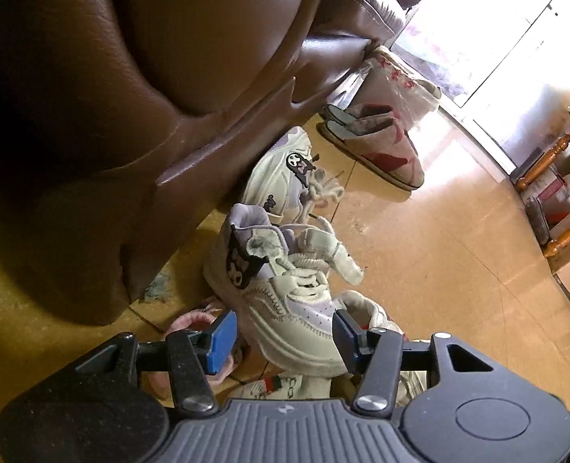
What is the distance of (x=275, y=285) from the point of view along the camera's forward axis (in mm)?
199

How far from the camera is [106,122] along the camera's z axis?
3.29 inches

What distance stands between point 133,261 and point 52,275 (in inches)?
2.33

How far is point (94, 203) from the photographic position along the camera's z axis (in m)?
0.113

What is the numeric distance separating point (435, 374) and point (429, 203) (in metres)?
0.631

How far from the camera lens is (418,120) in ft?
2.095

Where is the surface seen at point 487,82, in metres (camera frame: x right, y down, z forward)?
(1.285, -0.969, 1.399)

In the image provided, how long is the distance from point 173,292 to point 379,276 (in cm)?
27.2

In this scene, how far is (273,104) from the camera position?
0.862 ft

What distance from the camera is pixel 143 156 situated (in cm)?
11.5

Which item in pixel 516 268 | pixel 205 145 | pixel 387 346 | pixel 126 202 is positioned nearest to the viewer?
pixel 387 346

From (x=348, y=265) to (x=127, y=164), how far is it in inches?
6.67

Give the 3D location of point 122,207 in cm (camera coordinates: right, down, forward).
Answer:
(-7.8, -1.2, 12.8)

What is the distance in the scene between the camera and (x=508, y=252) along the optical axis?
0.752 metres

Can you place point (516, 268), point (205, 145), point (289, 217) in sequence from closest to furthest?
point (205, 145) < point (289, 217) < point (516, 268)

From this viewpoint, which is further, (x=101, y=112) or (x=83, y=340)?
(x=83, y=340)

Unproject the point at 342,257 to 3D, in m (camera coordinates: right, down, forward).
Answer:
(0.043, 0.020, 0.221)

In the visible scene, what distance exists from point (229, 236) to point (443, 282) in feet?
1.338

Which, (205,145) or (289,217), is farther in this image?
(289,217)

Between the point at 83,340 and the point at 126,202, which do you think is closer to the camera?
the point at 126,202

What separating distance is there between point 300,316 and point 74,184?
15.3 centimetres

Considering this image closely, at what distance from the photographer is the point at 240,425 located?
0.052m

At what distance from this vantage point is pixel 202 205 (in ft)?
0.829
